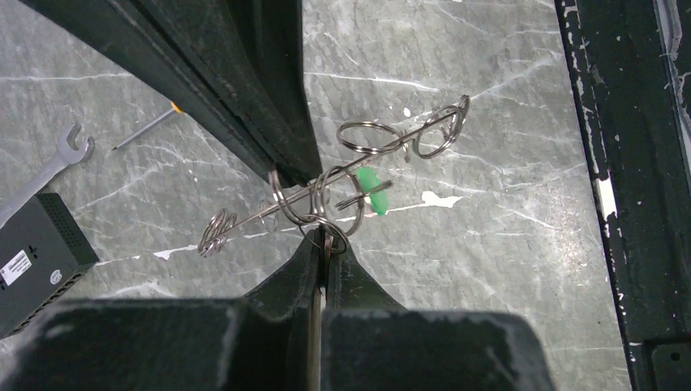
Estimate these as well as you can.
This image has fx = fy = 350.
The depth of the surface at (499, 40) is 297 millimeters.
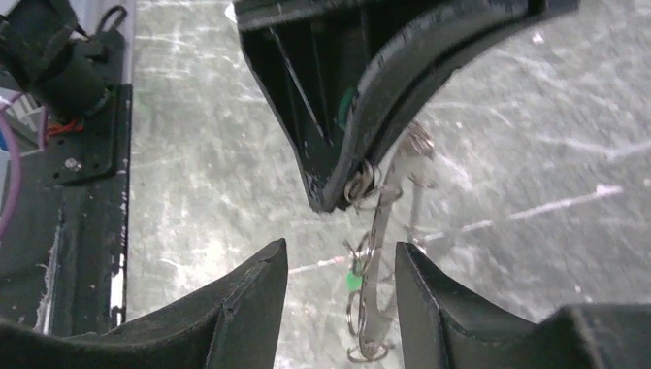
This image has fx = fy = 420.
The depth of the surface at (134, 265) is 383 millimeters.
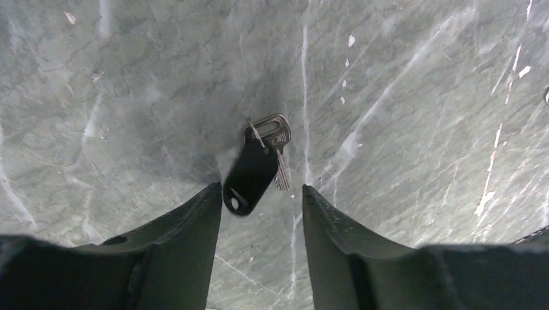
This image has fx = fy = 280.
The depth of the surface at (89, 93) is 110 millimeters.
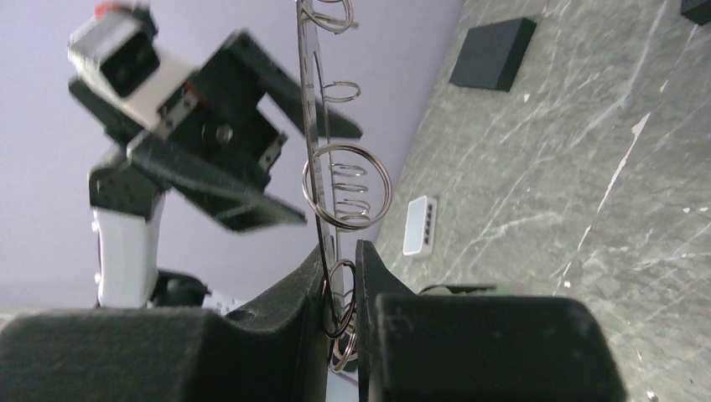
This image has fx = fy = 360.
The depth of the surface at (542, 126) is 451 millimeters.
